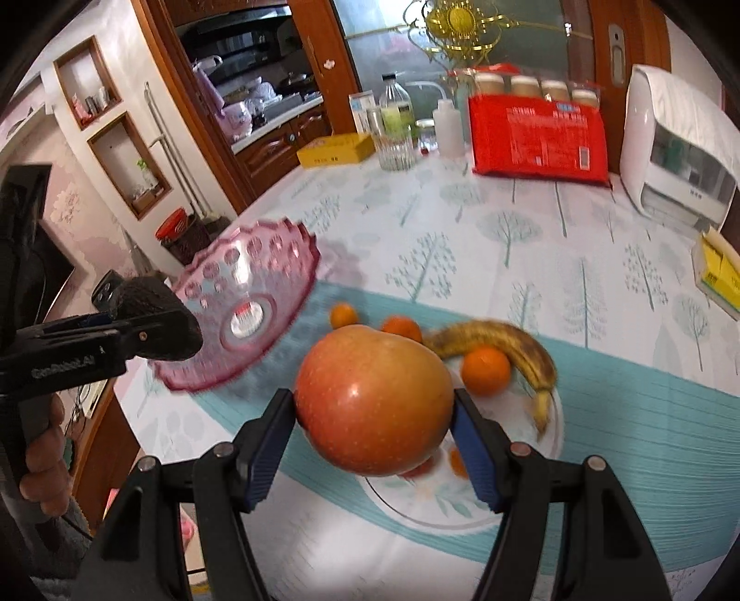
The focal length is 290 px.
Q1. How far away from the viewer does the spot at pixel (318, 170) sit?
A1. 0.624 m

Q2. which one is more distant the spot at pixel (528, 312) or the spot at pixel (334, 244)
A2. the spot at pixel (334, 244)

Q3. what depth is the spot at pixel (537, 140) at
A3. 0.362 m

Q4. I want to know how far the spot at pixel (537, 174) is from the camera.
A4. 0.408 m

Q5. Say the depth of the spot at pixel (574, 225).
A5. 0.340 m

Q6. I'm wondering how far the spot at pixel (537, 140) is from the spot at pixel (334, 244).
A6. 0.409 m

